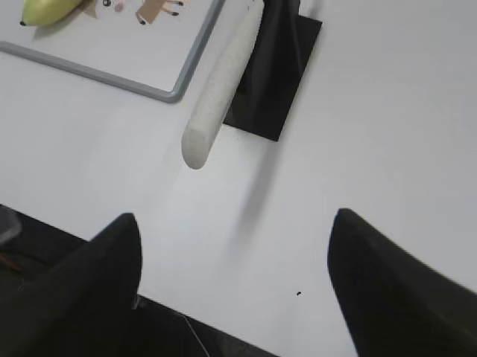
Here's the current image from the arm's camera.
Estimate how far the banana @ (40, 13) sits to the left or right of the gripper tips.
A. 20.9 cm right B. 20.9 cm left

B. 20.9 cm left

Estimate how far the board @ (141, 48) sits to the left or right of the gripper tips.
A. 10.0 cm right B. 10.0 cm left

B. 10.0 cm left

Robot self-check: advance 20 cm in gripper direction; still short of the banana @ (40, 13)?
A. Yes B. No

A. Yes

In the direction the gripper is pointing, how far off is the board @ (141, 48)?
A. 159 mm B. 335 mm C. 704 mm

B. 335 mm

